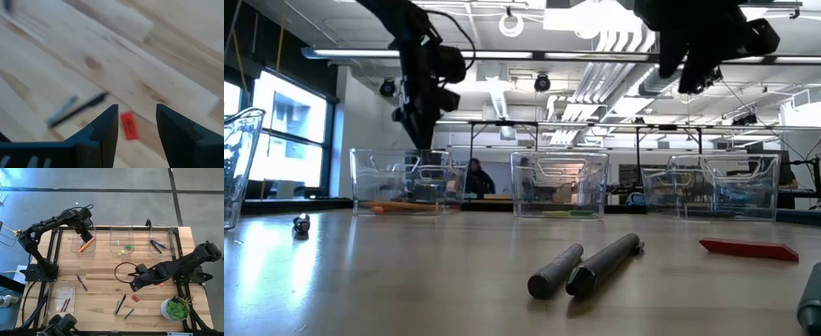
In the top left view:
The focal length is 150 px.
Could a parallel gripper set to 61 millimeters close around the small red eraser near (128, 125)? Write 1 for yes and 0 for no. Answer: 1
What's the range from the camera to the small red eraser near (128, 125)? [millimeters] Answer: Approx. 259 millimeters.
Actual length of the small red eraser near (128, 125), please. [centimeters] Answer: Approx. 5.0 centimeters.
